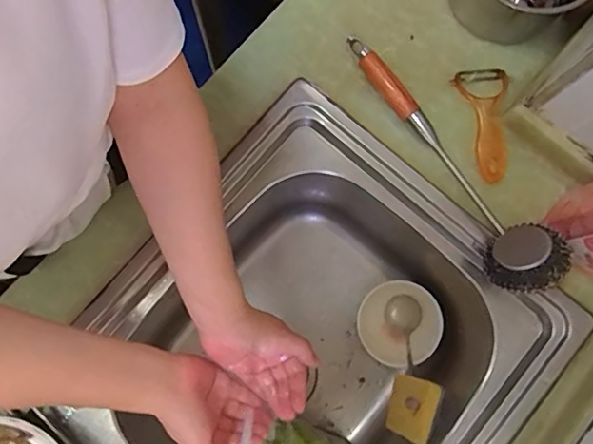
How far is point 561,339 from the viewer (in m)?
0.573

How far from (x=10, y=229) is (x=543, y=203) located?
526 millimetres

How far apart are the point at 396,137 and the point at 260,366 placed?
11.53 inches

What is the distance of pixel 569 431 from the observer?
54.5 centimetres

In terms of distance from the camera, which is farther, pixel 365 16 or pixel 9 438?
pixel 365 16

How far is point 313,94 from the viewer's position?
61.0cm

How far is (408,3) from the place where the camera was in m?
0.636

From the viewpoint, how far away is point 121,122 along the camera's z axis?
40.7 centimetres

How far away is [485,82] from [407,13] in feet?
0.403

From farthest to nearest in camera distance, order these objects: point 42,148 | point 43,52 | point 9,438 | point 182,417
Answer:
point 9,438
point 182,417
point 42,148
point 43,52

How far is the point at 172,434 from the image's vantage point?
1.562 feet

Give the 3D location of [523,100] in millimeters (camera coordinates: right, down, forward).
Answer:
(245, -131, 574)

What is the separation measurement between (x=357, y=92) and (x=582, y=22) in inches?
11.07

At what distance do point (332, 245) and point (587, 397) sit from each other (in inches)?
14.64

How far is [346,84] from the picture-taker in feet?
2.017

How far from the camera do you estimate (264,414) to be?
531mm

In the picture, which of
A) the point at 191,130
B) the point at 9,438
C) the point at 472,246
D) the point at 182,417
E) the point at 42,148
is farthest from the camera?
the point at 472,246

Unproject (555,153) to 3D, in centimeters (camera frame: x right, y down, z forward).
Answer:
(28.9, -7.6, 59.5)

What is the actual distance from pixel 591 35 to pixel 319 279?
45.9 centimetres

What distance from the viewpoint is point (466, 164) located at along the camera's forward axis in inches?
23.52

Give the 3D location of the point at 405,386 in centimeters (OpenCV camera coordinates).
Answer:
(13.1, 19.9, 64.5)

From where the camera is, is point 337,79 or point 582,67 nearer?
point 582,67

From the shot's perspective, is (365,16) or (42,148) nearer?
(42,148)
